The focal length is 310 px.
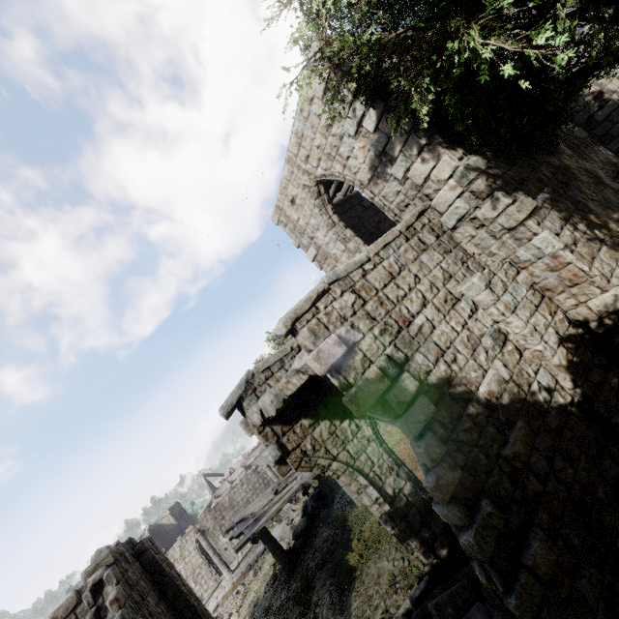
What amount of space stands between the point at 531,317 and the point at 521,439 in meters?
2.47

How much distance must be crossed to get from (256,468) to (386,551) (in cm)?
2332

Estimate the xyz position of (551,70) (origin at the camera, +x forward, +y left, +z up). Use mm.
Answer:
(5398, -4226, 4175)

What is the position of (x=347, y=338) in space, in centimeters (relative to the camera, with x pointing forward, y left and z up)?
(536, -66, -49)

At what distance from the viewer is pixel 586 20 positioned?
199 inches

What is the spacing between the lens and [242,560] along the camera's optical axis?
25.0 metres

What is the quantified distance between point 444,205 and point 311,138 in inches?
167

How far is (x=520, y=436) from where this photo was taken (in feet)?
17.3

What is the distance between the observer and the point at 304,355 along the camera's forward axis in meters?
5.46

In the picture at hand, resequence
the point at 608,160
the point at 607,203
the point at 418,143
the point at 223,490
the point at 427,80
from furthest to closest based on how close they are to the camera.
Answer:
the point at 223,490 > the point at 608,160 > the point at 607,203 > the point at 418,143 > the point at 427,80

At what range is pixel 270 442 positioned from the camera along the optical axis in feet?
23.7

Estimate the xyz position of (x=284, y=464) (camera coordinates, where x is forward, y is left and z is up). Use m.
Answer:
(7.31, 0.58, -3.67)

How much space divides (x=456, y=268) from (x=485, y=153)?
2715mm

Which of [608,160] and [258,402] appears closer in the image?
[258,402]

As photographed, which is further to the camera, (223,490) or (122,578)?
(223,490)

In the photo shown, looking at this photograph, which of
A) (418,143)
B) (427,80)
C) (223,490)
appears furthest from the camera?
(223,490)

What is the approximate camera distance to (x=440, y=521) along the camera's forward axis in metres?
7.43

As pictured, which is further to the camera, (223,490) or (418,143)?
(223,490)

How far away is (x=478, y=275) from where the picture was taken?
21.0 ft

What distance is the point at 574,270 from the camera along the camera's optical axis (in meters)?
6.13

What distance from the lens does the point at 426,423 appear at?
490cm

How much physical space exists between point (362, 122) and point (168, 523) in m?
46.1

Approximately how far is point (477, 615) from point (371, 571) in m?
5.01
